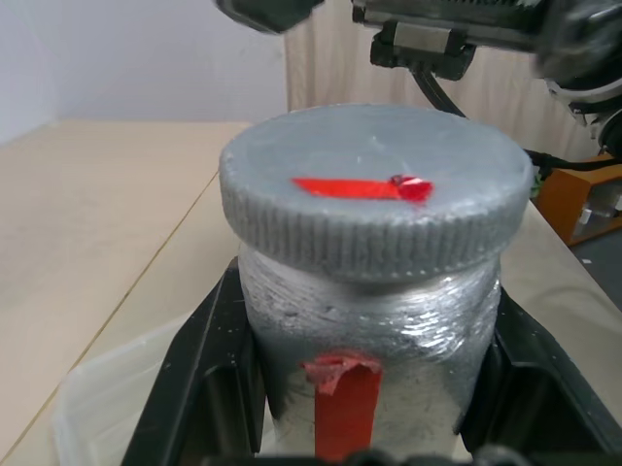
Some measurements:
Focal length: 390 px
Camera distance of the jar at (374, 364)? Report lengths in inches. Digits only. 2.2
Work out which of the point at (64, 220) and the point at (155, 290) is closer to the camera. point at (155, 290)
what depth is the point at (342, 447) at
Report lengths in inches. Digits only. 2.6
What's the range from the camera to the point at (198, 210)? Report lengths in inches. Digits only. 16.2
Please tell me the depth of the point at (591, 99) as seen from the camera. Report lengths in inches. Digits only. 9.2
